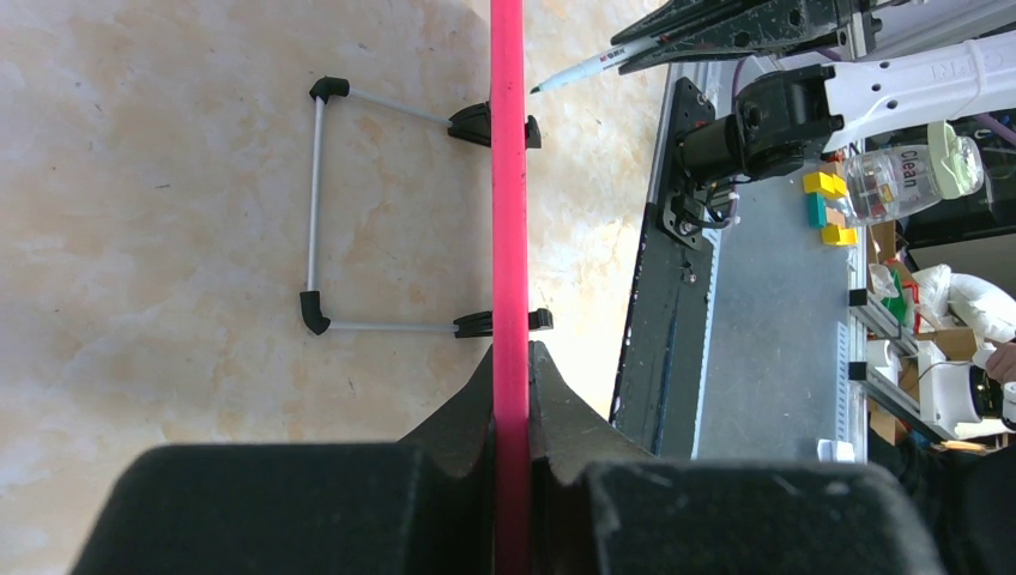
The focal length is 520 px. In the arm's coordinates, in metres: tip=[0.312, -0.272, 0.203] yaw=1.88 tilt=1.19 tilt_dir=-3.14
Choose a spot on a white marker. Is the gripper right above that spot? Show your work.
White marker: pixel (622, 53)
Going straight down, the gripper lands at: (319, 378)
Error right in the picture: about 0.118 m
Error up in the picture: about 0.187 m
Picture right, in the arm's axes = (cos(yaw), sin(yaw)) = (cos(1.88), sin(1.88)) = (-0.304, 0.953)
Picture up, in the arm's axes = (-sin(yaw), cos(yaw)) = (-0.953, -0.304)
Move = error right * picture right + error up * picture up = 0.118 * (-0.304, 0.953) + 0.187 * (-0.953, -0.304) = (-0.214, 0.056) m
Target = tip + move = (0.312, -0.272) + (-0.214, 0.056) = (0.098, -0.216) m
Length of the move = sqrt((-0.214)^2 + 0.056^2) = 0.221 m
Lined up (within 0.02 m)? 0.221 >= 0.02, so no
